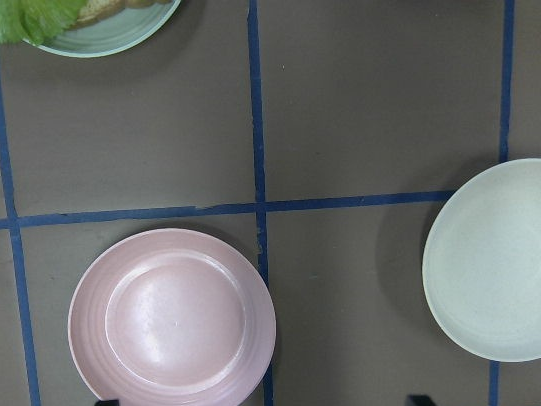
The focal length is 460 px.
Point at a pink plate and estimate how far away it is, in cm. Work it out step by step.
Location: (171, 326)
Edge pixels: (89, 267), (255, 386)
Apparent span = √((255 − 89)² + (386 − 267)²) = 204 px
Real span ≈ 20.3 cm
Distance = focal length × real span ÷ apparent span = 460 × 20.3 ÷ 204 = 45.8 cm
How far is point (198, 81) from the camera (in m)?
0.442
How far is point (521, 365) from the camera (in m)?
0.497
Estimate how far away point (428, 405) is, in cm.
13.8
